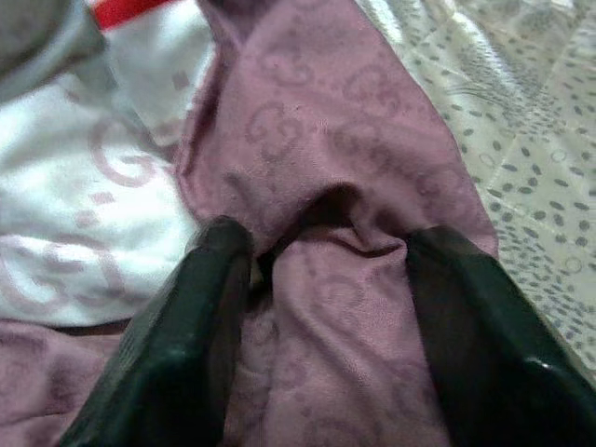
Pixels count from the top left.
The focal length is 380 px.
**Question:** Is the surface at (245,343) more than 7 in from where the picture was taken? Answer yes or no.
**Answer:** no

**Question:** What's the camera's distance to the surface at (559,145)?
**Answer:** 9.8 in

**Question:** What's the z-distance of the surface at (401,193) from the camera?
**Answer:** 3.9 in

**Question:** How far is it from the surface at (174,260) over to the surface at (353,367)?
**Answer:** 2.3 in

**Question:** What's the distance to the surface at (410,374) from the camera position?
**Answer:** 3.2 in

